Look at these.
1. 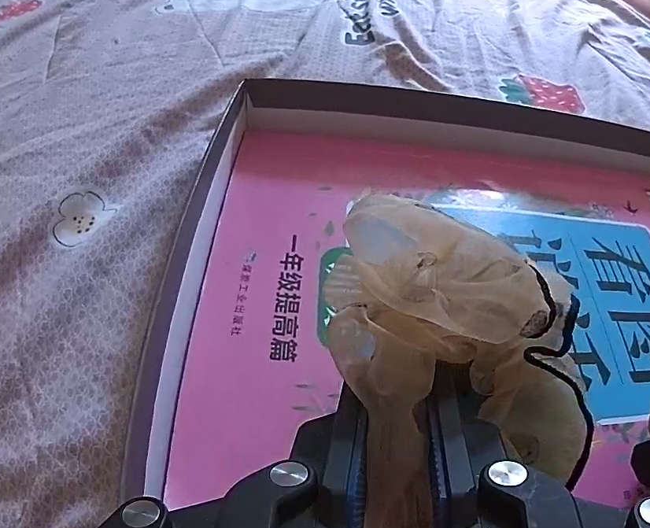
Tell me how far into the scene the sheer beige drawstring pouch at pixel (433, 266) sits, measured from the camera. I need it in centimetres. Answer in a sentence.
The camera sees the sheer beige drawstring pouch at pixel (433, 266) at a depth of 10.8 cm.
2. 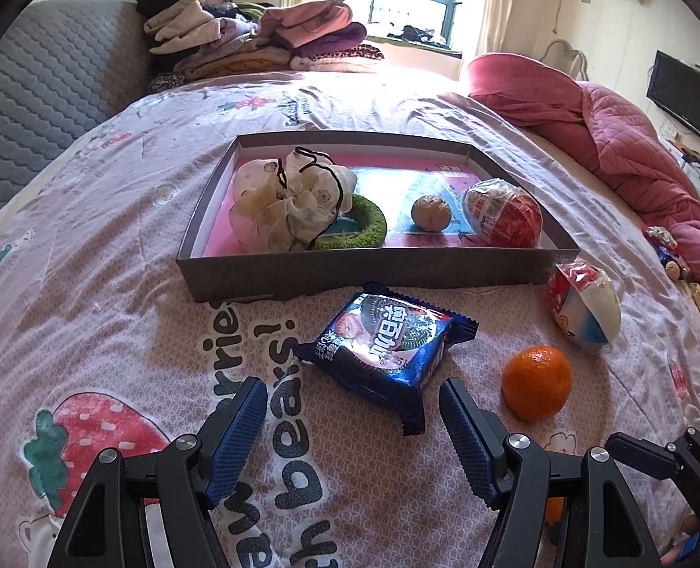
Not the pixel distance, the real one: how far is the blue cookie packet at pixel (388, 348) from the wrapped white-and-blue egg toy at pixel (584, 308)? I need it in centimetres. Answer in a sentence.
Measured point to point, the blue cookie packet at pixel (388, 348) and the wrapped white-and-blue egg toy at pixel (584, 308) are 13.2 cm apart.
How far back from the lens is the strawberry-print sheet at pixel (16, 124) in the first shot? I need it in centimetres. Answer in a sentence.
The scene depth at the strawberry-print sheet at pixel (16, 124) in the first shot is 24.5 cm.
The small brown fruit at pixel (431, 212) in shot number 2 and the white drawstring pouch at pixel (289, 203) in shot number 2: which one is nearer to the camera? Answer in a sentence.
Of the small brown fruit at pixel (431, 212) in shot number 2 and the white drawstring pouch at pixel (289, 203) in shot number 2, the camera is closer to the white drawstring pouch.
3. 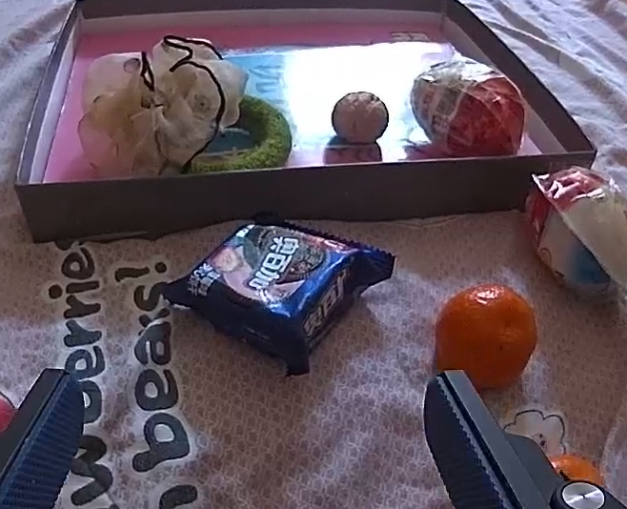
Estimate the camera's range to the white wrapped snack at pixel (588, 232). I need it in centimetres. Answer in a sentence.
In this image, the depth of the white wrapped snack at pixel (588, 232) is roughly 23.8 cm.
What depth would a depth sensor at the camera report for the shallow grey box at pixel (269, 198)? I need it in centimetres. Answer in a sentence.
Looking through the camera, the shallow grey box at pixel (269, 198) is about 26.9 cm away.
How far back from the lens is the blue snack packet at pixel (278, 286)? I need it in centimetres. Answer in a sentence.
Relative to the camera, the blue snack packet at pixel (278, 286) sits at a depth of 21.6 cm.
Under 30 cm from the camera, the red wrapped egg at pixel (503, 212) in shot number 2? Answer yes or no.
yes
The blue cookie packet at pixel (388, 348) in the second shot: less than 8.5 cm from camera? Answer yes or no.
no
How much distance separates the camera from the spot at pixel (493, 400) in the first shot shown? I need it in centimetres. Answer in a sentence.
The scene depth at the spot at pixel (493, 400) in the first shot shown is 10.0 cm.
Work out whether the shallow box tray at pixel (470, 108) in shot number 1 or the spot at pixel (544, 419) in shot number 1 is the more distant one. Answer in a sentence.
From the camera's viewpoint, the farther of the shallow box tray at pixel (470, 108) in shot number 1 and the spot at pixel (544, 419) in shot number 1 is the shallow box tray at pixel (470, 108) in shot number 1.
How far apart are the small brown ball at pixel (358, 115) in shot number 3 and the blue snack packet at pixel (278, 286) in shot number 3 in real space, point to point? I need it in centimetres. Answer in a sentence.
The real-world distance between the small brown ball at pixel (358, 115) in shot number 3 and the blue snack packet at pixel (278, 286) in shot number 3 is approximately 13.3 cm.
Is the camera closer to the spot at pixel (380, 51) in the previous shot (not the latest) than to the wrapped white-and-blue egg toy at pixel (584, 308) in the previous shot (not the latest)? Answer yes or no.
no
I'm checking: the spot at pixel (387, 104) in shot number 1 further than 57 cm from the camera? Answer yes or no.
no
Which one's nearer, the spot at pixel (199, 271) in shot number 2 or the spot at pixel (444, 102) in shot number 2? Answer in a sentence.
Of the spot at pixel (199, 271) in shot number 2 and the spot at pixel (444, 102) in shot number 2, nearest the camera position is the spot at pixel (199, 271) in shot number 2.
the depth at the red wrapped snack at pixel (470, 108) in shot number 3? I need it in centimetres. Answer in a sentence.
The red wrapped snack at pixel (470, 108) in shot number 3 has a depth from the camera of 29.4 cm.
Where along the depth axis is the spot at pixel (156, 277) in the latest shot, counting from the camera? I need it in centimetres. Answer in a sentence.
The distance from the camera to the spot at pixel (156, 277) in the latest shot is 25.2 cm.
